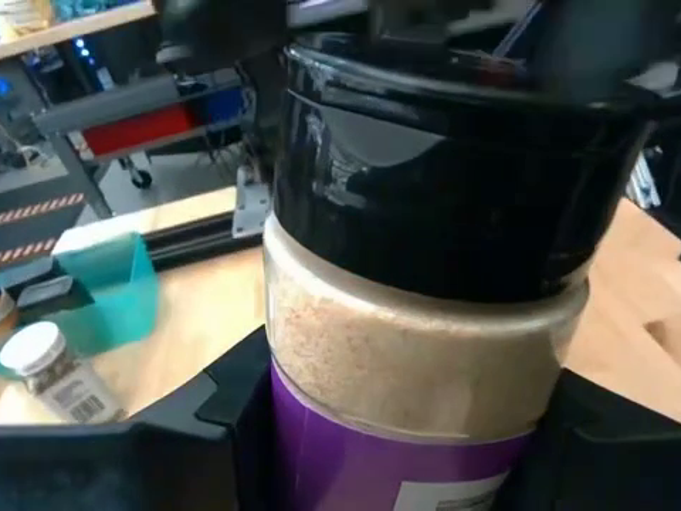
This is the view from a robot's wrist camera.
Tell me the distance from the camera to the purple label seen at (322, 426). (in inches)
approximately 2.5in

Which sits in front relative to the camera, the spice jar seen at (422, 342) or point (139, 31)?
the spice jar seen at (422, 342)

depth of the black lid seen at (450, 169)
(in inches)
approximately 2.0in

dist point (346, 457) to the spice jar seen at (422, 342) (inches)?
approximately 0.9in

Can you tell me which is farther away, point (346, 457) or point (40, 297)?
point (40, 297)

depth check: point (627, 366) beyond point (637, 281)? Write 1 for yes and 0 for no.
0

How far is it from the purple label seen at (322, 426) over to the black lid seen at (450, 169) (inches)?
approximately 1.5in

